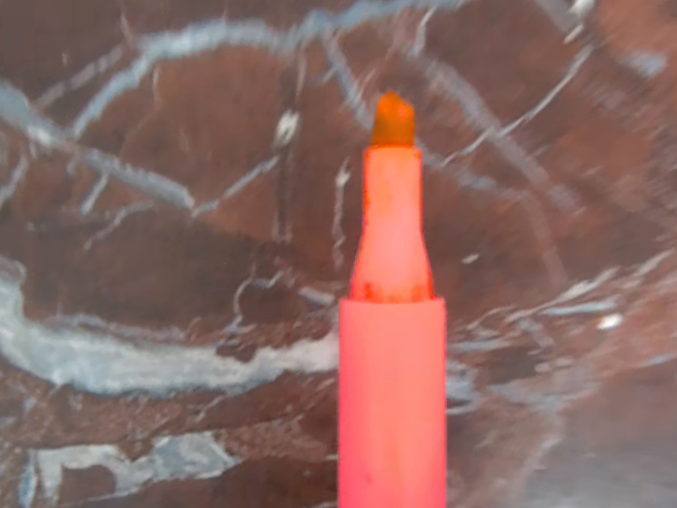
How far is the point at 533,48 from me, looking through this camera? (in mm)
It's about 115 millimetres away.
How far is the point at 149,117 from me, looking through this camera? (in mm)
It's about 117 millimetres away.
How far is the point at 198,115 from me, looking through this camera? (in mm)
It's about 117 millimetres away.
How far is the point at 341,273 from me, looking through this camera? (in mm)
It's about 116 millimetres away.
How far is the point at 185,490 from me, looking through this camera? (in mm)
It's about 117 millimetres away.
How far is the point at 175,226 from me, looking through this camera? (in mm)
It's about 117 millimetres away.
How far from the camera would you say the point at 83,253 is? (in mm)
About 117 millimetres.
